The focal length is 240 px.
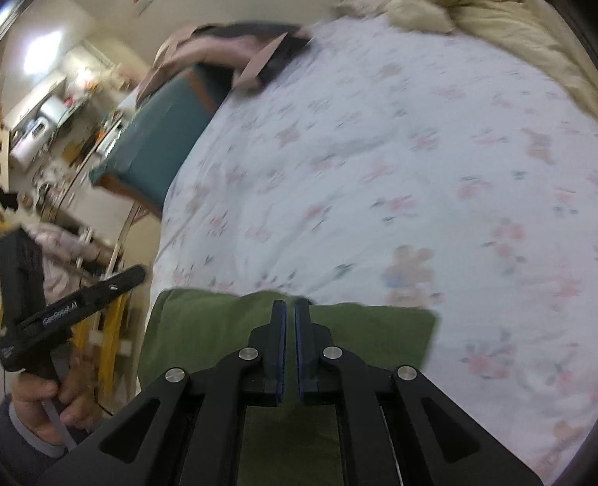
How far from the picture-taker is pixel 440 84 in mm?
283

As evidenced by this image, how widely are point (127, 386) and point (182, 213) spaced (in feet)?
4.76

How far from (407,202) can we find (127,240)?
254.0 centimetres

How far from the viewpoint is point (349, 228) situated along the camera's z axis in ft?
0.89

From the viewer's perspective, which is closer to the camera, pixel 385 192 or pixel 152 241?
pixel 385 192

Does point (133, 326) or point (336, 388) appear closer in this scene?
point (336, 388)

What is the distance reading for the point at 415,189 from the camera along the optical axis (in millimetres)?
246

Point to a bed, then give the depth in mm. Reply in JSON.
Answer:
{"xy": [435, 151], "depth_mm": 247}

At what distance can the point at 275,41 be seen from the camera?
0.53m

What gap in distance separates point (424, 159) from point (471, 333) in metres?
0.20

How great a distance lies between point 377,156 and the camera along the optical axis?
291 millimetres

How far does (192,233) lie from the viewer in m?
0.41

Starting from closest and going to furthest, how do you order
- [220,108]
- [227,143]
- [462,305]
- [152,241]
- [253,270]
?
[462,305] < [253,270] < [227,143] < [220,108] < [152,241]

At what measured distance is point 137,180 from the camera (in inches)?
16.00

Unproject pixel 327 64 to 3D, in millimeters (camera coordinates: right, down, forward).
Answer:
(79, -469, 498)

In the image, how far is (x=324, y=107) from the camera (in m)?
0.40

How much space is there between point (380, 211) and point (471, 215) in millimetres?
106

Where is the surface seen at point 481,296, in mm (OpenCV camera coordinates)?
(168, 48, 167)
